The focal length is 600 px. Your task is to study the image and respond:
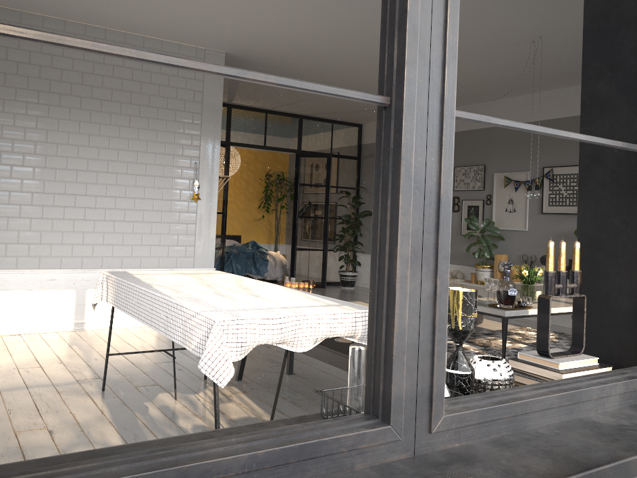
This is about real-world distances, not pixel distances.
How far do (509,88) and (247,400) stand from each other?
562cm

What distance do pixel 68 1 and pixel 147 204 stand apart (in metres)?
2.07

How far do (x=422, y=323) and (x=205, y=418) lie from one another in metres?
2.80

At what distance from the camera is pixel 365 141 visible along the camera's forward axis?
36.0 feet

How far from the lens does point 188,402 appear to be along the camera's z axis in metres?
3.82

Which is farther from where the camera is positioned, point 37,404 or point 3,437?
point 37,404

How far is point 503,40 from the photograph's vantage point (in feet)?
18.6

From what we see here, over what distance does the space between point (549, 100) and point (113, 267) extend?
225 inches

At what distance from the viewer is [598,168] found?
1696 mm

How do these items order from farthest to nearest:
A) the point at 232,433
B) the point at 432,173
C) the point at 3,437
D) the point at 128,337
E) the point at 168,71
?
1. the point at 168,71
2. the point at 128,337
3. the point at 3,437
4. the point at 232,433
5. the point at 432,173

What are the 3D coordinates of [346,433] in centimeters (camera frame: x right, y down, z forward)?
(4, 30, 96)

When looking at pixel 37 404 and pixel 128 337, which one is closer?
pixel 37 404

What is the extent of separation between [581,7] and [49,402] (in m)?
4.84

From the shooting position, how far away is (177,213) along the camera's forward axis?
250 inches

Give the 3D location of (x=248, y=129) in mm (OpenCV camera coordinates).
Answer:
(-1156, -1811, 9823)

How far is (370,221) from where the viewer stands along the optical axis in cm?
1082

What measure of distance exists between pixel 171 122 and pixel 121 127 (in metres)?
0.52

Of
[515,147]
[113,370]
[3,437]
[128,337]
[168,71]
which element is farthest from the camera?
[515,147]

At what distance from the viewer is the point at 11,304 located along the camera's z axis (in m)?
5.57

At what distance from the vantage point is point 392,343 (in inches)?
39.4

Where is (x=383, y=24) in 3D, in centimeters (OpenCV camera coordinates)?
(11, -38, 103)

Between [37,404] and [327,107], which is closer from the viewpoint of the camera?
[37,404]

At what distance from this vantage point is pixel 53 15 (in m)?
5.51
